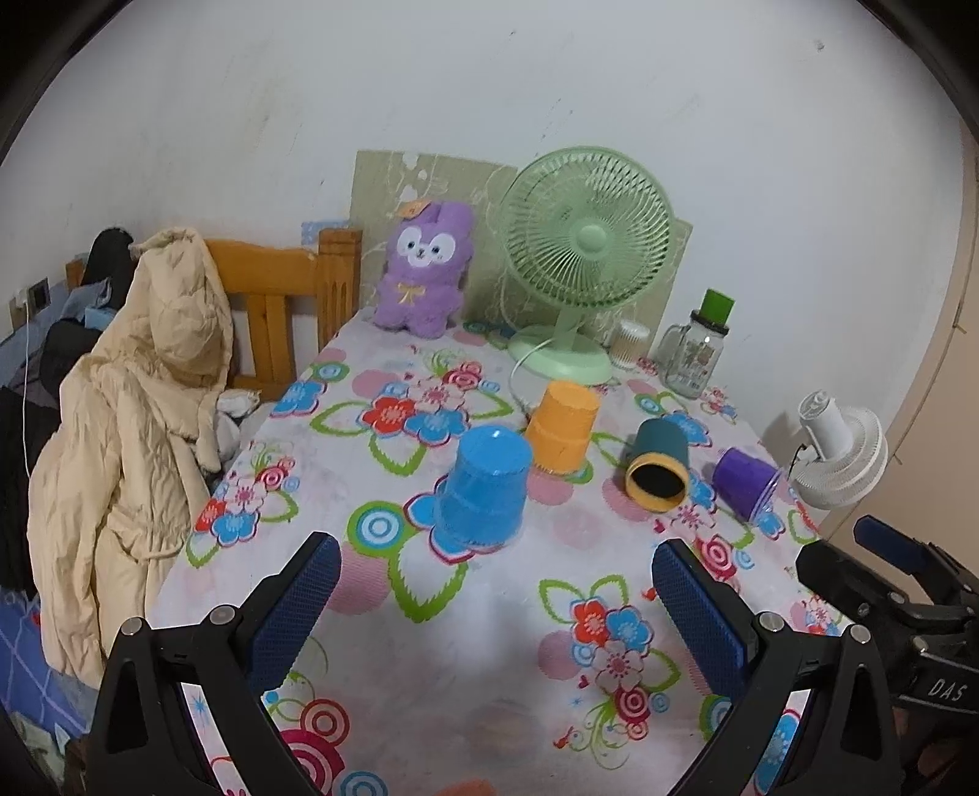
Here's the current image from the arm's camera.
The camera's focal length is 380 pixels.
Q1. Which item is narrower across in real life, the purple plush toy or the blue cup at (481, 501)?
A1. the blue cup

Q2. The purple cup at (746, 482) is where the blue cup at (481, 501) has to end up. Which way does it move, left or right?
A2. right

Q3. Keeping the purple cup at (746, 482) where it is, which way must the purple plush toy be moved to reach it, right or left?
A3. right

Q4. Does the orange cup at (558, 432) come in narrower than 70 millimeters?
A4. yes

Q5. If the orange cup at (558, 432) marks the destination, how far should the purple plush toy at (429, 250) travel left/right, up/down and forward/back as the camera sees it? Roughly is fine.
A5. 156 millimeters to the right, 272 millimeters down, 171 millimeters back

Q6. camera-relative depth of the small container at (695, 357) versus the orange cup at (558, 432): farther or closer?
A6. farther

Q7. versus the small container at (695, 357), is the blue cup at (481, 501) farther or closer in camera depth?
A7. closer

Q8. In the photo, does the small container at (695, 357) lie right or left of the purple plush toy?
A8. right

